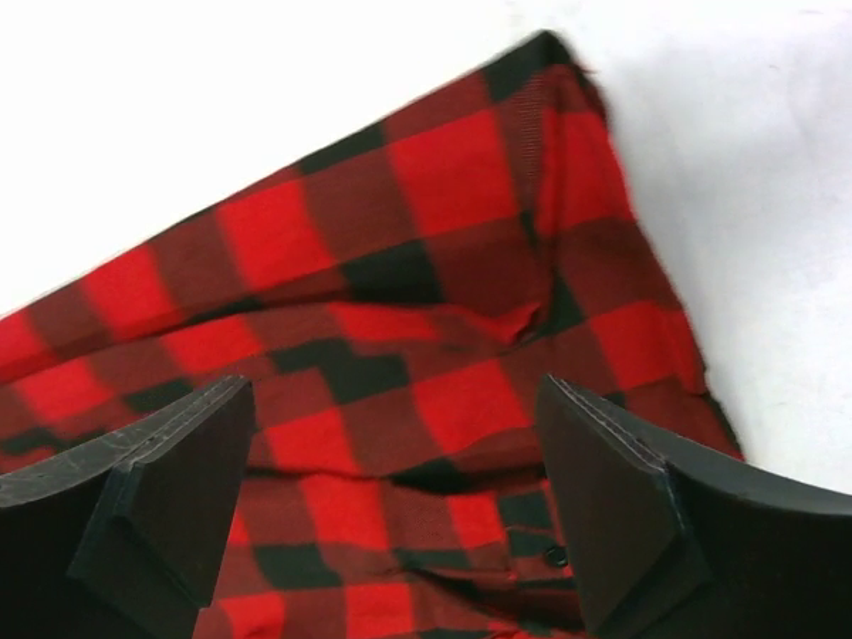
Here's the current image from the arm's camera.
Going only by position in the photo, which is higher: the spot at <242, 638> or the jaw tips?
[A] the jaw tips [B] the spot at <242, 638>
A
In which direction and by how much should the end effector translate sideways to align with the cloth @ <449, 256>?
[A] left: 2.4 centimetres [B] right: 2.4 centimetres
B
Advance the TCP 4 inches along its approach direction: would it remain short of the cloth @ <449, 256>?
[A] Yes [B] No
B
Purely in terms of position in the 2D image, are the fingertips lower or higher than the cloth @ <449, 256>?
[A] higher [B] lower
B
